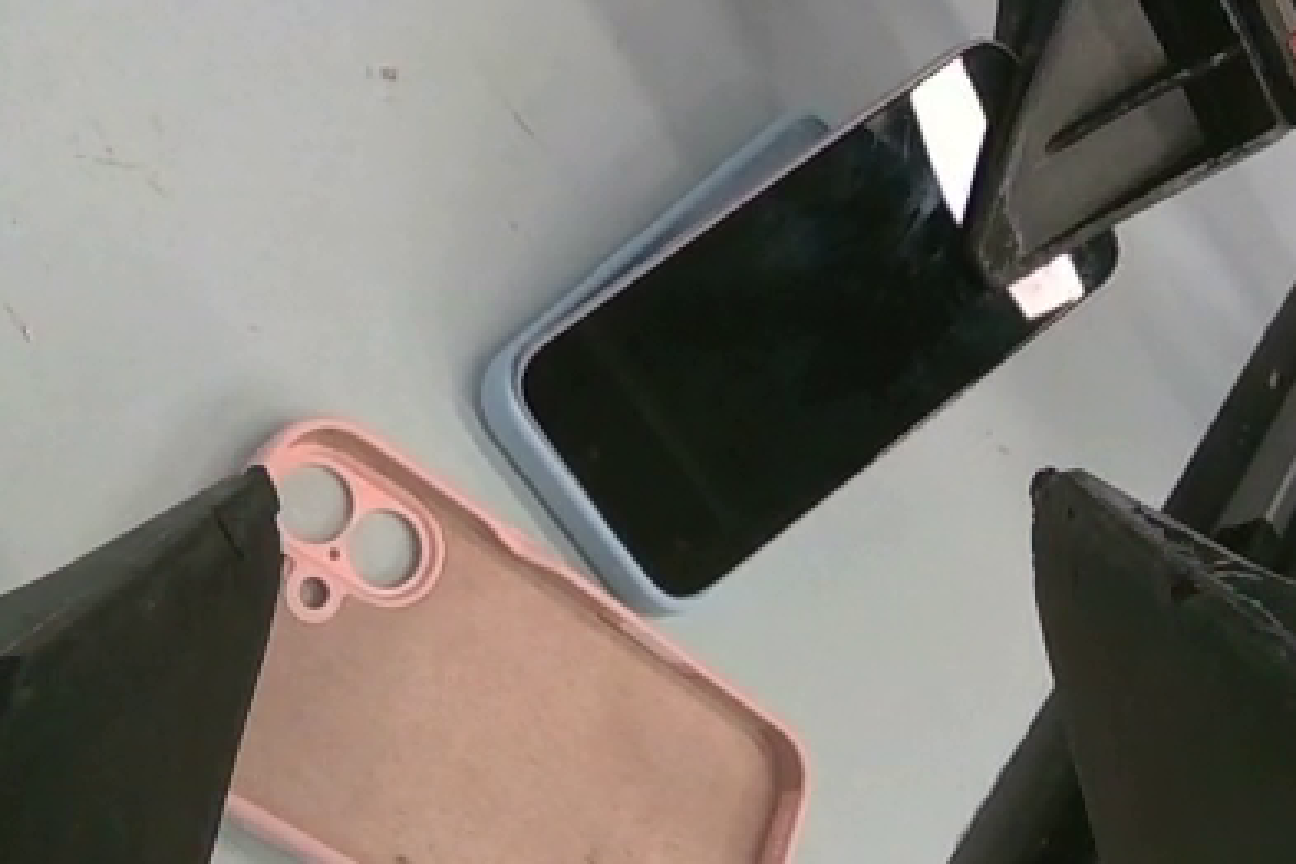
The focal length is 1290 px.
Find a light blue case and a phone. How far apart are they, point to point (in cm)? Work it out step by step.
Light blue case: pixel (605, 549), depth ≈ 29.6 cm
Phone: pixel (760, 364), depth ≈ 30.7 cm
Difference across the image ≈ 5.6 cm
Depth difference = 30.7 - 29.6 = 1.1 cm
Straight-line distance = √(difference across the image² + depth difference²) = √(5.6² + 1.1²) = 5.7 cm
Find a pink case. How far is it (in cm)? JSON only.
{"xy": [473, 743], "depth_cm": 26.5}
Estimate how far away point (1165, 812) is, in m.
0.109
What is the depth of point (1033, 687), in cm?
38.0
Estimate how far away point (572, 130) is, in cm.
33.6
